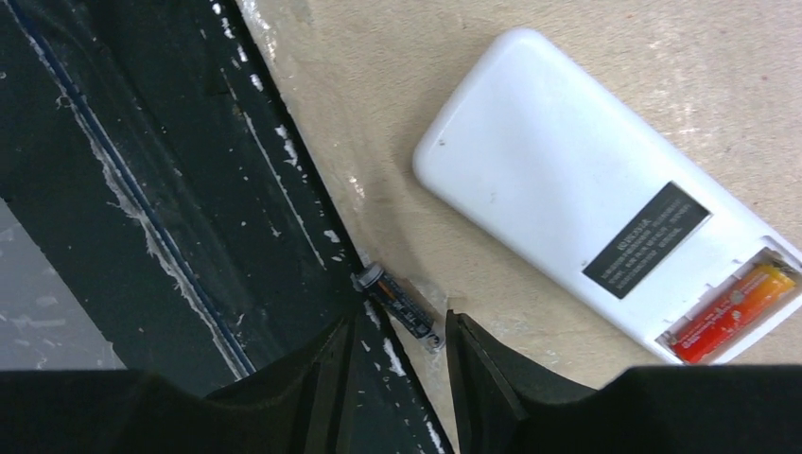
Q: I need to line up with the red-orange battery at (753, 293). How far sideways?
A: Right: 11.5 cm
Q: Compute the depth of the red-orange battery at (753, 293) in camera coordinates.
A: 13.3 cm
Q: How far ahead of the fingertips, in the direction they point, is the dark battery at (382, 288)?
A: 0.6 cm
Q: Exercise: find the lateral displacement from the fingertips to the dark battery at (382, 288).
A: Left: 0.8 cm
